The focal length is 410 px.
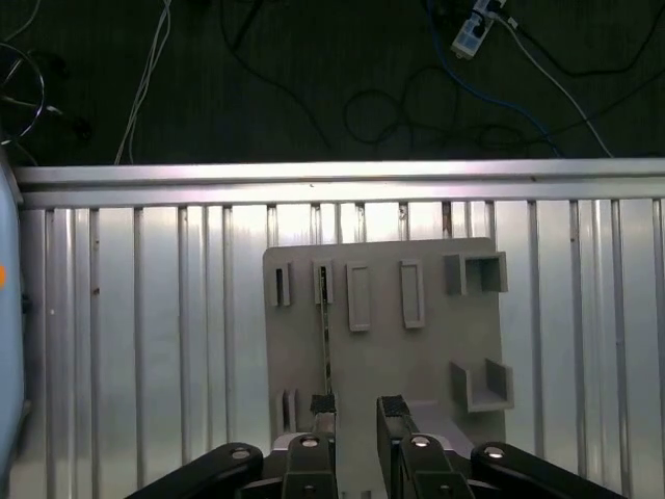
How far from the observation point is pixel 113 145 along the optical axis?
1.19 meters

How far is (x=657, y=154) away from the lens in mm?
1238

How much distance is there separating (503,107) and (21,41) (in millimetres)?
1450

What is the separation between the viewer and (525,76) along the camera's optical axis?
48.58 inches

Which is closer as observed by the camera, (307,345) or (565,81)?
(307,345)

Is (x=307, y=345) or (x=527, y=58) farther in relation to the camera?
(x=527, y=58)

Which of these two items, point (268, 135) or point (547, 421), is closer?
point (547, 421)

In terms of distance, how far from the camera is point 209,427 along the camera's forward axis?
14.32 inches

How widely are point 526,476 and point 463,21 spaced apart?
4.586 ft

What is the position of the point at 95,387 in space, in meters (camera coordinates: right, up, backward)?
(-0.211, -0.118, -0.362)

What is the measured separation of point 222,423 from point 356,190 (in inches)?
9.48

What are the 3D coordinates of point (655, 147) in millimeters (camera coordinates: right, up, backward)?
(985, 328, -1239)

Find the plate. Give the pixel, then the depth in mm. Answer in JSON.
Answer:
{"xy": [384, 355], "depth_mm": 361}

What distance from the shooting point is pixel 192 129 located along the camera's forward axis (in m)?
1.20

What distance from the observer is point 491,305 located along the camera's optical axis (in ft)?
1.20

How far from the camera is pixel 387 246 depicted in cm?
36.4

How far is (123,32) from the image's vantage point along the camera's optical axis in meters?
1.21

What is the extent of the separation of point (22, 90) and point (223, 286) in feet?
4.05
